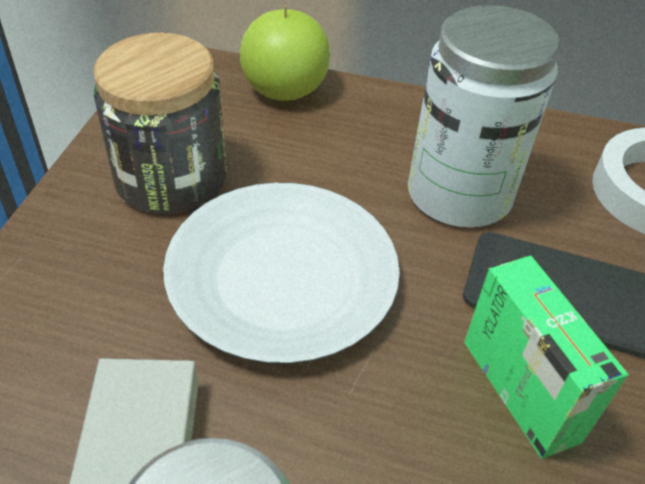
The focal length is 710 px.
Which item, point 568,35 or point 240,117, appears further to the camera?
point 568,35

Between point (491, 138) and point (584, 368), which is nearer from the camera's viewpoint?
point (584, 368)

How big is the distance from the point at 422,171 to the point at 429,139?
0.030 metres

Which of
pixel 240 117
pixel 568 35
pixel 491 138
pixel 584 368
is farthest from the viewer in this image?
pixel 568 35

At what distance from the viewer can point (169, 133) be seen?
0.473 meters

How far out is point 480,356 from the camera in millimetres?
451

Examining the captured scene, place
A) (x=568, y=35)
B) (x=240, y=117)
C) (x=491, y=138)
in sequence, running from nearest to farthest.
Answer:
1. (x=491, y=138)
2. (x=240, y=117)
3. (x=568, y=35)

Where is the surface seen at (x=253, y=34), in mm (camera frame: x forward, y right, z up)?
(594, -58, 176)

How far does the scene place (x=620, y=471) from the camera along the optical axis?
41.2cm

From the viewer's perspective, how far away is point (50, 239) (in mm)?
511

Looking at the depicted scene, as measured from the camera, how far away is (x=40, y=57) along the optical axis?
1.941m

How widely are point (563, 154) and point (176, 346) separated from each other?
1.184 ft

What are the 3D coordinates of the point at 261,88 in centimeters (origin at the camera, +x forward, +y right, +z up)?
(60.9, -5.3, 13.3)

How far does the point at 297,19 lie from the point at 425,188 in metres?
0.191

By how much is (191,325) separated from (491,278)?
7.30 inches

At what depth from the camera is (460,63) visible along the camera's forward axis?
1.463ft

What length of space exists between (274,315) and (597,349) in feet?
0.652

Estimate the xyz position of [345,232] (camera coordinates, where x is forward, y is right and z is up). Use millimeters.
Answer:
(515, 16, 7)

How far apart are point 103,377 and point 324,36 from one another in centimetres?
35.3

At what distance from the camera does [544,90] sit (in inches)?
17.90

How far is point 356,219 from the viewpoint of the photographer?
1.695 ft

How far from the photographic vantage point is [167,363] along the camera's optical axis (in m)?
0.413
